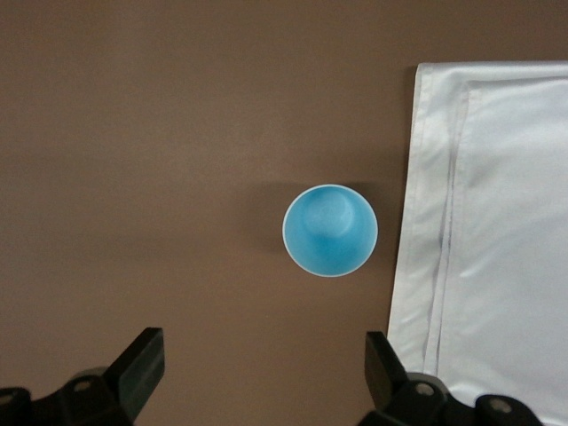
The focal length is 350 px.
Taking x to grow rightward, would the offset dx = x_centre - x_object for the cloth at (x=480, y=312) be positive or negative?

negative

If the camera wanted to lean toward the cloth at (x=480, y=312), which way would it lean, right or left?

right

